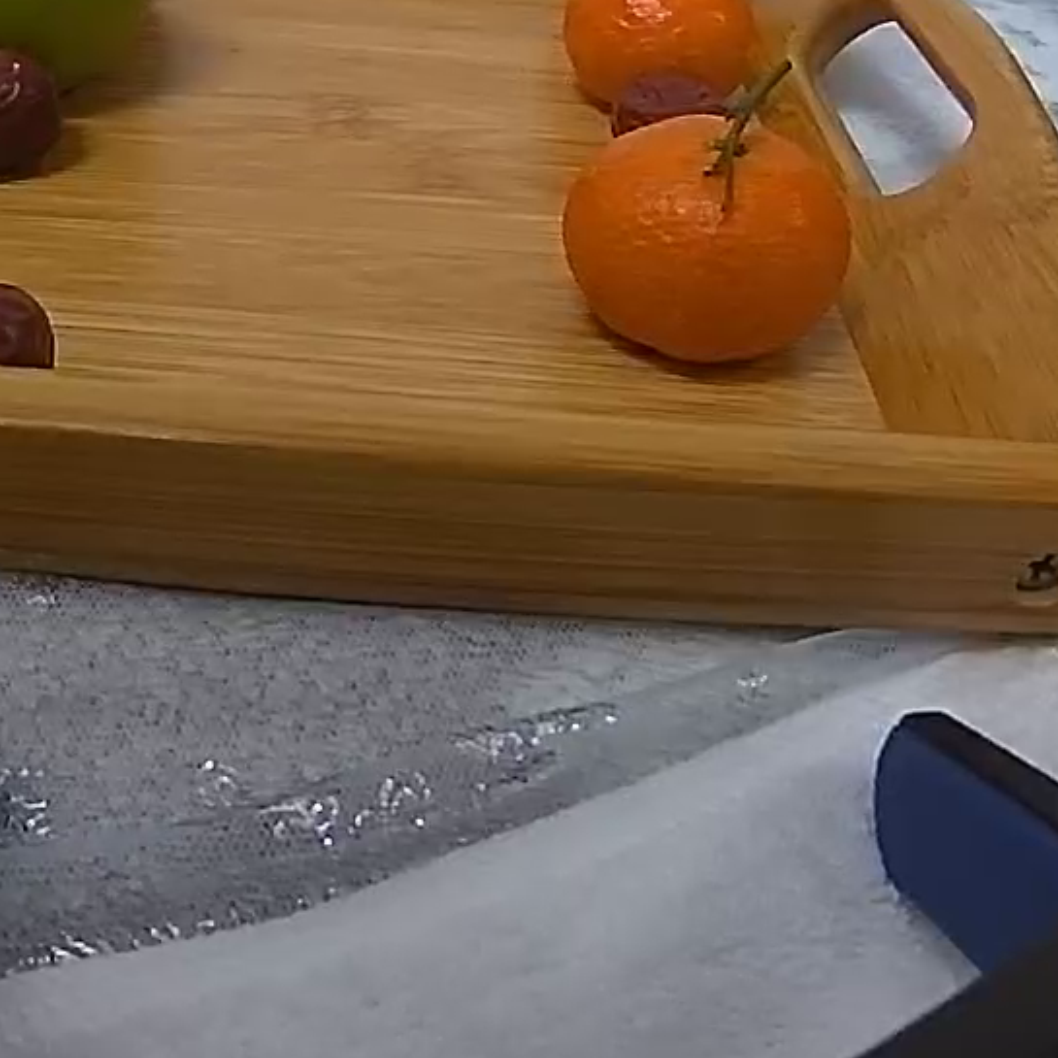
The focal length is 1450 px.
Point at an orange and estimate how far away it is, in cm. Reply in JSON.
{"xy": [651, 10], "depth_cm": 26.5}
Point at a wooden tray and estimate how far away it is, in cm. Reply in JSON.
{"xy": [544, 474], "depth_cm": 15.3}
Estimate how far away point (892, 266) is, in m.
0.22
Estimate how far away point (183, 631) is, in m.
0.16
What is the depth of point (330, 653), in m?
0.16
